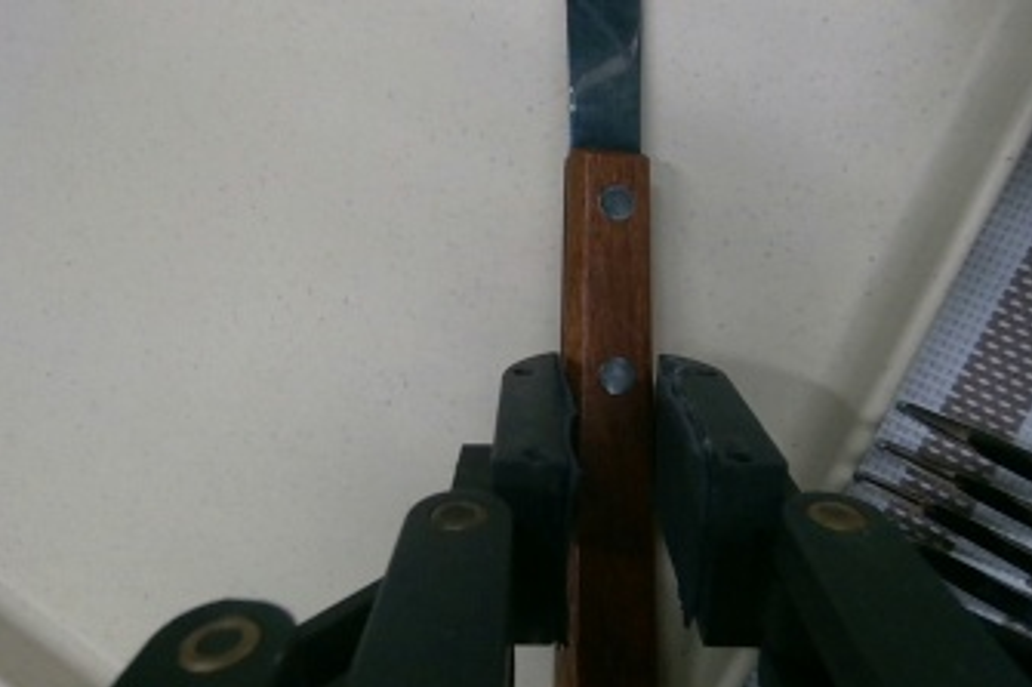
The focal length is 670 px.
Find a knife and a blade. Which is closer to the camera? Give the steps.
Knife: at (608, 654), depth: about 9.2 cm
Blade: at (589, 109), depth: about 11.8 cm
Depths: 9.2 < 11.8
Answer: knife
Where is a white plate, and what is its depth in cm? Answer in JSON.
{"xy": [232, 189], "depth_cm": 13.6}
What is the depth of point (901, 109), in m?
0.109
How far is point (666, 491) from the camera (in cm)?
8.7
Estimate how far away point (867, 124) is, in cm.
11.0
